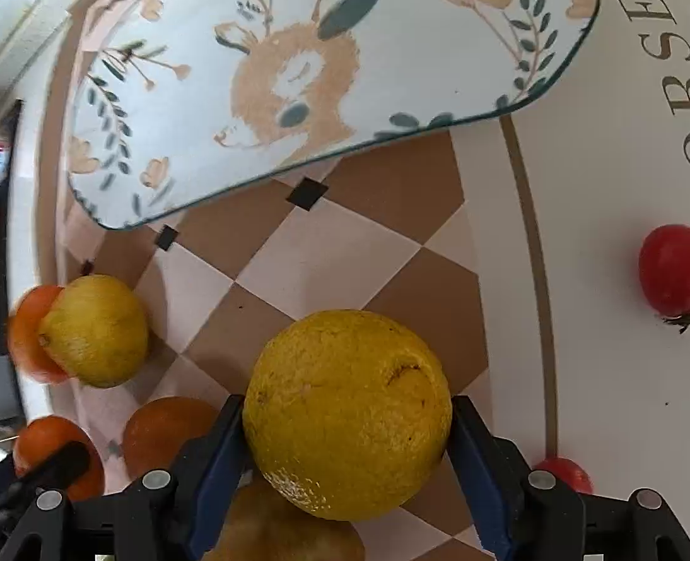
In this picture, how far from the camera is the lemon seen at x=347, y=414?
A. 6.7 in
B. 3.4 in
B. 3.4 in
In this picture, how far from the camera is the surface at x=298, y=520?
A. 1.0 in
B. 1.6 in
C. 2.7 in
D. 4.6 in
D. 4.6 in
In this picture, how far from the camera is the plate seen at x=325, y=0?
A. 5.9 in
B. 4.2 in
A. 5.9 in
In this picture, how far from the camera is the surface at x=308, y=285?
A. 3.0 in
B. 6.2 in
B. 6.2 in
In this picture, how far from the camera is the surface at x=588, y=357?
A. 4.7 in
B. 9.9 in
A. 4.7 in
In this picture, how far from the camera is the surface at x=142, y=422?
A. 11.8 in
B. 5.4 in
B. 5.4 in
